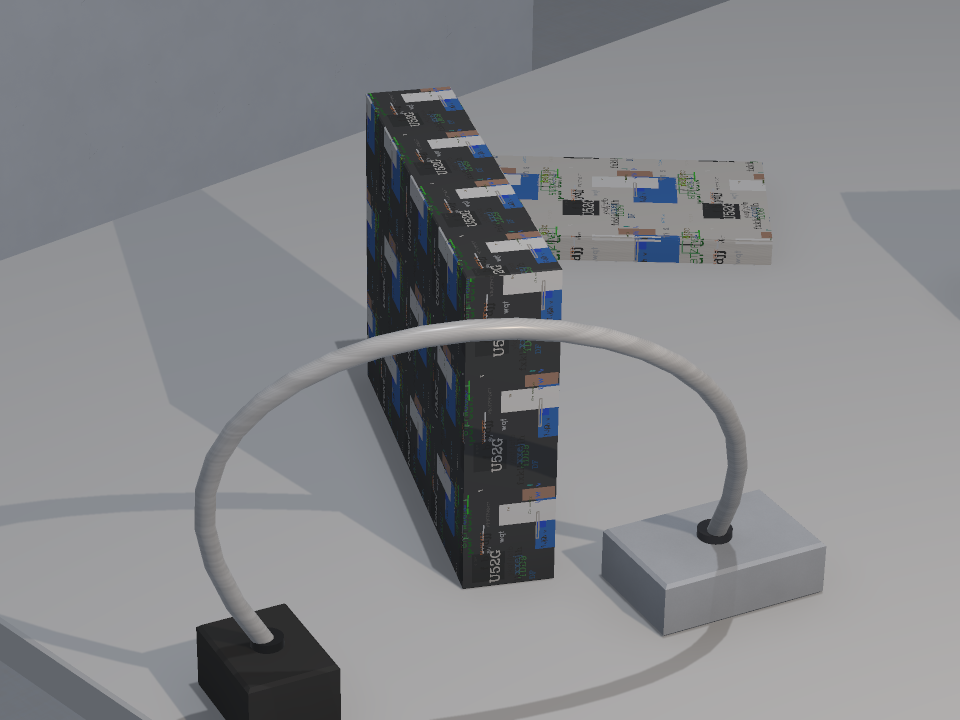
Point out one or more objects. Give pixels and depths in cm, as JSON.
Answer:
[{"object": "box", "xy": [466, 392], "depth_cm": 157.7}]

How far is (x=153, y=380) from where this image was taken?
1.853m

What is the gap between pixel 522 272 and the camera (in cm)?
155.2

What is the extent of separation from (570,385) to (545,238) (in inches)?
7.34

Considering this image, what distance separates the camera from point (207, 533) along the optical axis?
144.7 centimetres

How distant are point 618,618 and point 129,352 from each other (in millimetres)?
437

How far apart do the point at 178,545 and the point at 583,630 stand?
247mm

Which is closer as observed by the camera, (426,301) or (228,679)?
(228,679)

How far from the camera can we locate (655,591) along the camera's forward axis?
1590 mm

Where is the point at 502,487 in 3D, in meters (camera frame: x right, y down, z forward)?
(0.013, 0.071, 1.610)

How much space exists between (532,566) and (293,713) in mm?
203

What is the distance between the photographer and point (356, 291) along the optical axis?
1.970 m

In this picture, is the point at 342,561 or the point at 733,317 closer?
the point at 342,561

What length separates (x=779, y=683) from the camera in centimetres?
155.6

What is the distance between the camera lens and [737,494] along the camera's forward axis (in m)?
1.575

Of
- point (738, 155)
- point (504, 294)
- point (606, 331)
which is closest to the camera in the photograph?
point (606, 331)

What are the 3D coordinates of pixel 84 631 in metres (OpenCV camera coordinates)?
(-0.217, 0.149, 1.593)

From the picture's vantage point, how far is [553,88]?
2294mm
